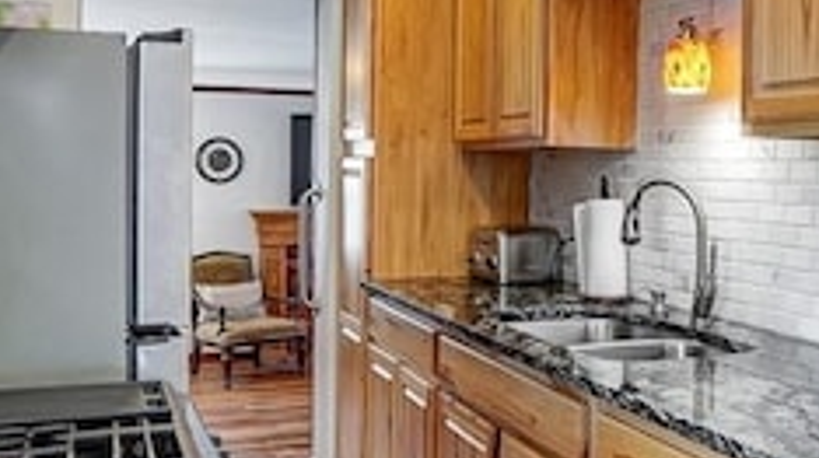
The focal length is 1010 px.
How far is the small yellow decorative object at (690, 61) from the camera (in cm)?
275.0
